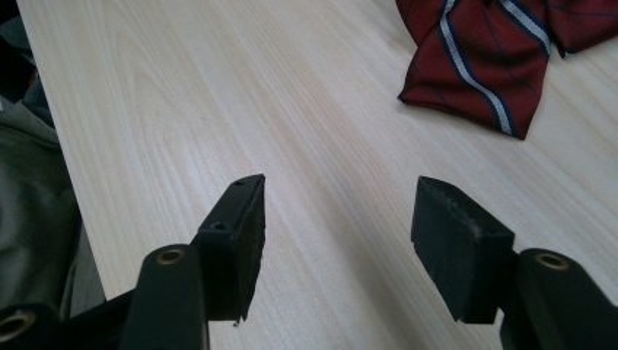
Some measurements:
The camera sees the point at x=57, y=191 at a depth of 27.5 centimetres.
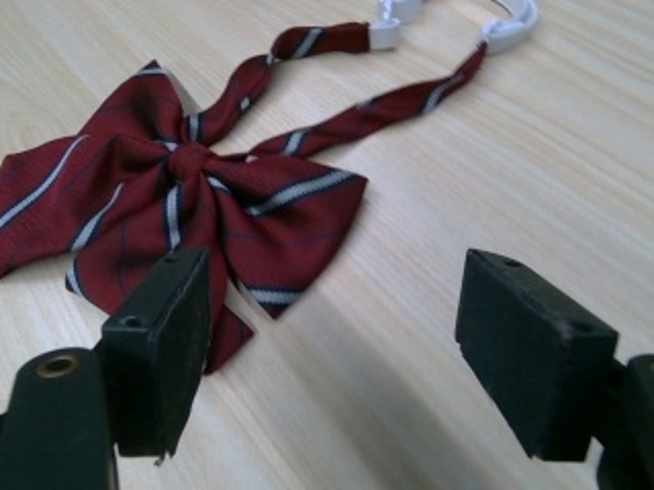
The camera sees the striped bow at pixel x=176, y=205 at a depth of 16.1 centimetres.
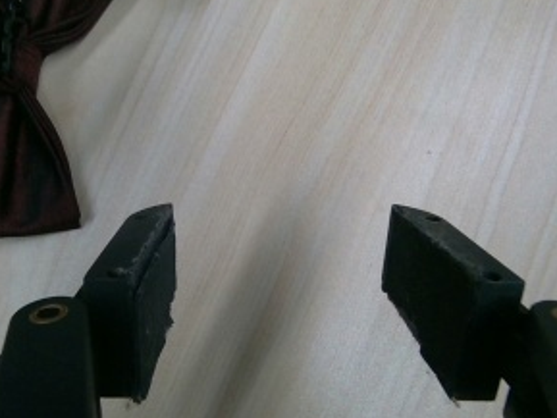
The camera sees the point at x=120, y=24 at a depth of 16.0 centimetres.
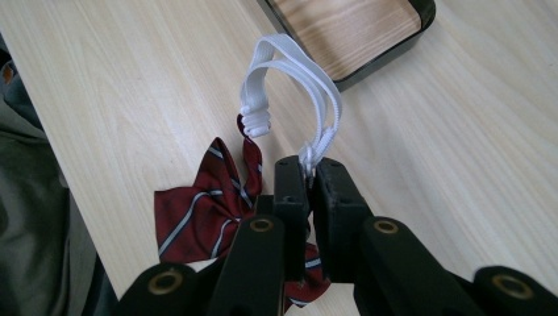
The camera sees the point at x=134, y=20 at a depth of 26.1 centimetres.
